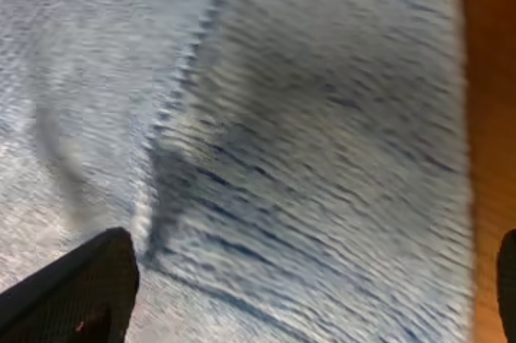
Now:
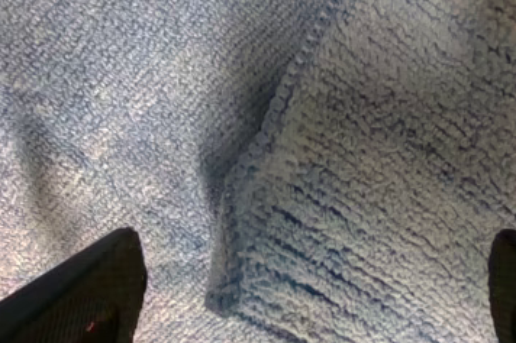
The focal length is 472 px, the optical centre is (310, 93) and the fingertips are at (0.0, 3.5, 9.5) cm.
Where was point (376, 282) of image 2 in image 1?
[310, 240]
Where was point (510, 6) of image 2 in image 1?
out of view
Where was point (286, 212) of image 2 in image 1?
[211, 173]
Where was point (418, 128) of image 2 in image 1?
[336, 82]
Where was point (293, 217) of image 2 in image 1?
[219, 178]
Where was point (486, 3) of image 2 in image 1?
out of view
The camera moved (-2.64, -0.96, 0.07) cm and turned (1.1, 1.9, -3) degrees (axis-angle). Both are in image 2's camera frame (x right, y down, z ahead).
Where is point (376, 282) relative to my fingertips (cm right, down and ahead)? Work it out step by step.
Same point in image 1: (310, 240)
Lens distortion: small
Without the rotation = (310, 240) rotated by (-1.1, -1.9, 3) degrees = (286, 250)
Parallax in x = 286 - 376 = -90 px
Pixels from centre = 286 - 310 = -24 px
Depth = (focal length * move right - pixels from centre * move ahead) / parallax = (472 * (-2.64) - (-24) * 0.07) / (-90) = (-1246.08 - (-1.68)) / (-90) = -1244.4 / (-90) = 13.8 cm
Right of the camera = (x - centre x) * depth / focal length = (376 - 310) * 13.8 / 472 = 1.9 cm
Down from the camera = (y - centre y) * depth / focal length = (282 - 93) * 13.8 / 472 = 5.5 cm
Offset = (right, down, depth) - fingertips = (1.9, 5.5, 13.8) - (0.0, 3.5, 9.5) = (1.9, 2.0, 4.3) cm
Between the fingers? no
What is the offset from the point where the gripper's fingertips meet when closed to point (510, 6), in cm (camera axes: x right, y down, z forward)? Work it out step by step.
Same point in image 1: out of view, so can't triangulate
Depth: about 12.0 cm
Right of the camera = (x - centre x) * depth / focal length = (510 - 310) * 12.0 / 472 = 5.1 cm
Down from the camera = (y - centre y) * depth / focal length = (6 - 93) * 12.0 / 472 = -2.2 cm
Offset = (right, down, depth) - fingertips = (5.1, -2.2, 12.0) - (0.0, 3.5, 9.5) = (5.1, -5.7, 2.5) cm
Between the fingers? no
